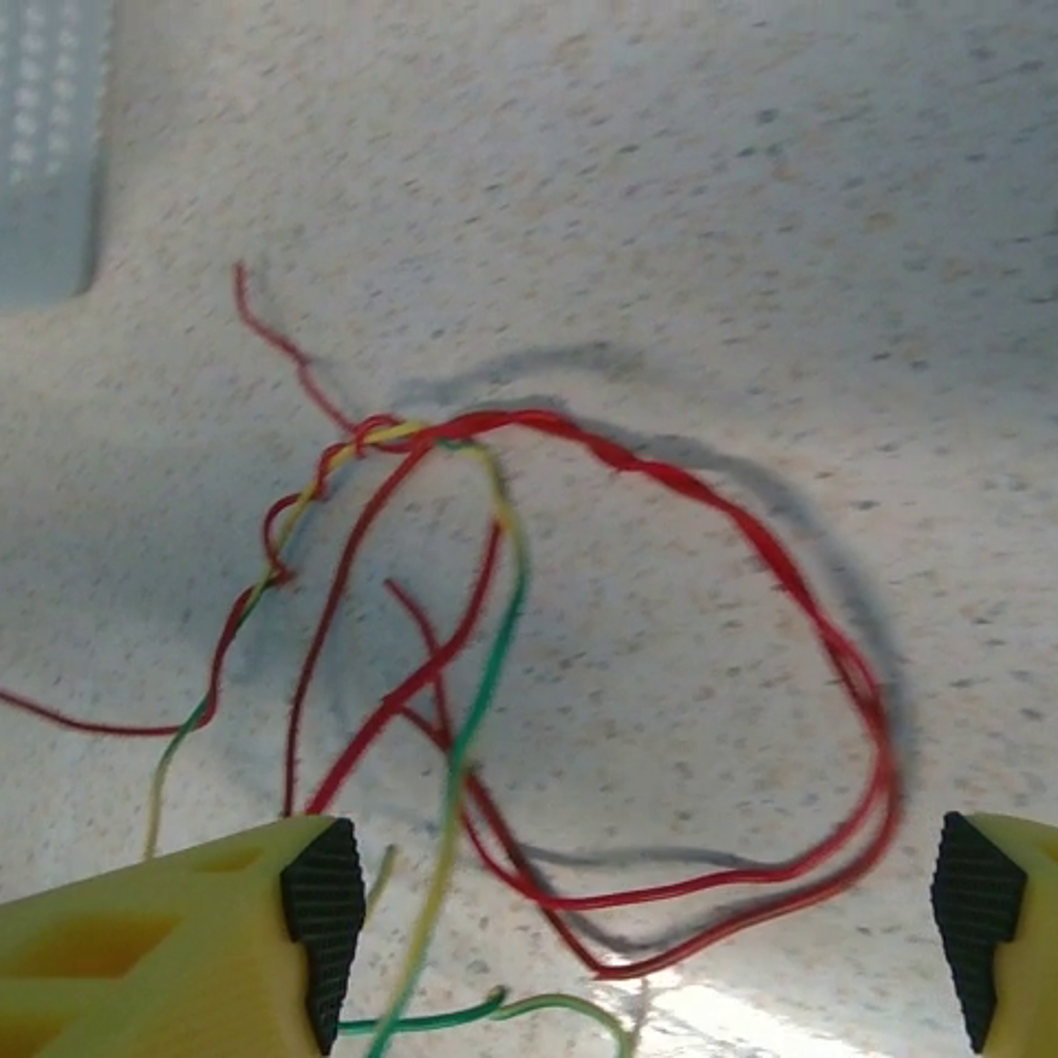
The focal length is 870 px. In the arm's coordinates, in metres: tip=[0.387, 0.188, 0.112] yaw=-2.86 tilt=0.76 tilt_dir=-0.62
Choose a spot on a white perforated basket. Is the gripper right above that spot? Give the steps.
White perforated basket: at (16, 89)
Going straight down, the gripper lands at: (889, 749)
Offset right in the picture ≈ -0.353 m
Offset up in the picture ≈ 0.258 m
Picture right, in the arm's axes = (cos(yaw), sin(yaw)) = (cos(-2.86), sin(-2.86)) = (-0.961, -0.278)
Picture up, in the arm's axes = (-sin(yaw), cos(yaw)) = (0.278, -0.961)
Move = offset right × picture right + offset up × picture up = -0.353 × (-0.961, -0.278) + 0.258 × (0.278, -0.961) = (0.411, -0.150) m
New position = tip + move = (0.387, 0.188) + (0.411, -0.150) = (0.798, 0.038) m
Length of the move = √(0.411² + (-0.150)²) = 0.438 m
Lined up (within 0.02 m)? 0.438 ≥ 0.02, so no
